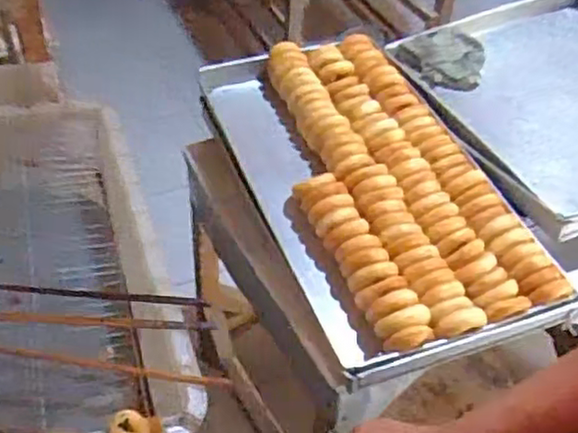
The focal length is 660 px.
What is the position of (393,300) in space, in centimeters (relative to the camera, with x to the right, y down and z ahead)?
(13.8, 11.4, 90.0)

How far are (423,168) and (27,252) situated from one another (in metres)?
0.65

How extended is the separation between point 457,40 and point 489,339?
65.6 centimetres

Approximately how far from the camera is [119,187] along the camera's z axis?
1015 millimetres

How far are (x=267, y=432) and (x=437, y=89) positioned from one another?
810 mm

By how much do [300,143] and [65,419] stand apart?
0.61 m

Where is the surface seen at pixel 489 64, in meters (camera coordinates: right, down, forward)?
(0.387, -0.298, 1.324)

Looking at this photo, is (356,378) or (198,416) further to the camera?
(356,378)

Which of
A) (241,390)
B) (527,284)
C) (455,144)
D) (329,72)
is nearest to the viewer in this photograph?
(527,284)

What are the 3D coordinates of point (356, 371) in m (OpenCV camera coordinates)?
(0.084, 0.200, 0.856)

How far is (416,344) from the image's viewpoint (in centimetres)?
87.7

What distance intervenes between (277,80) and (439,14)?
133.6cm

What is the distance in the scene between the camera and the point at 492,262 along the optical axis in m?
0.97

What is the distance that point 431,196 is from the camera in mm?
1048

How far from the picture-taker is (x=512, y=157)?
1.15 metres

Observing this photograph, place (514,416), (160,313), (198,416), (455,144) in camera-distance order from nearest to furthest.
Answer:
(514,416)
(198,416)
(160,313)
(455,144)

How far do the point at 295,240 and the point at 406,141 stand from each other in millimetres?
259

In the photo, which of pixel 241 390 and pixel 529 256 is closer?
pixel 529 256

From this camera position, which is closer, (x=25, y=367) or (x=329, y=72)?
(x=25, y=367)

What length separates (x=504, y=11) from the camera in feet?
4.54

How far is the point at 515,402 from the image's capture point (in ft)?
1.88

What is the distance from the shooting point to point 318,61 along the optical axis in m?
1.25

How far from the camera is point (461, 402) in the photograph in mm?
1567
